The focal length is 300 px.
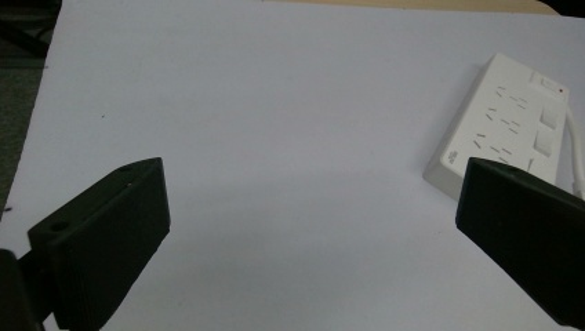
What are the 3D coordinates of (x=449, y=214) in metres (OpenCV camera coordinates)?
(0.122, 0.038, 0.233)

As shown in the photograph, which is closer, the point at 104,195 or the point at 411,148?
the point at 104,195

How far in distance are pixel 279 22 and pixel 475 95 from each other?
21.8 cm

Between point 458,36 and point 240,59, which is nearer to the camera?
point 240,59

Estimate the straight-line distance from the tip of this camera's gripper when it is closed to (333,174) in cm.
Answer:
12.3

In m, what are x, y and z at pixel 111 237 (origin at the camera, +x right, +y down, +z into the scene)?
(-0.040, 0.016, 0.065)

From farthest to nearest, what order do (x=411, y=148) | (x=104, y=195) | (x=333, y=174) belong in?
(x=411, y=148) → (x=333, y=174) → (x=104, y=195)

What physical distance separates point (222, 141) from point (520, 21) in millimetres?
514

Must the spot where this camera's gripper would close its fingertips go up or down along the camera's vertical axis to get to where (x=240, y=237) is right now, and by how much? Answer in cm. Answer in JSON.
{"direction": "down", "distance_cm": 3.9}

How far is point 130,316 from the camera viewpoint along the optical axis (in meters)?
0.16

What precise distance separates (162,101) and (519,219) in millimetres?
244

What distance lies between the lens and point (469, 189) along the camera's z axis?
0.09 m

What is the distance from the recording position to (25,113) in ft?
3.26

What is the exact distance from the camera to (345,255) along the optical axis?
20.0 cm

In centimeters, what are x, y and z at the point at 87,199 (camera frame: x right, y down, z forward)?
(-4.6, 0.7, 6.6)

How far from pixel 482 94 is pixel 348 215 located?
193mm

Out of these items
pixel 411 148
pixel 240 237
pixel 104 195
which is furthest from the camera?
pixel 411 148

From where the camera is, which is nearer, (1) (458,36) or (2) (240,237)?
(2) (240,237)

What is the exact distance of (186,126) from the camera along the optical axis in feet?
0.77

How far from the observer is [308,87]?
11.21 inches

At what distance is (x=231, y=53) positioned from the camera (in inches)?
11.46

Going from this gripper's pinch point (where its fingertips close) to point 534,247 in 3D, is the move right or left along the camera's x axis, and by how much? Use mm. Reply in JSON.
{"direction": "right", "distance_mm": 48}

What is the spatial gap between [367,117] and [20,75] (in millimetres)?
1351

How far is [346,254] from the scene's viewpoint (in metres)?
0.20

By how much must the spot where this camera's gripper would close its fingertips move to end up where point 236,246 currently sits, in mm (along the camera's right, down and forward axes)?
(-45, 44, 77)

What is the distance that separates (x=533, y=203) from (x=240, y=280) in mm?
153

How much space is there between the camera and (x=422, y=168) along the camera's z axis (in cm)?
25.4
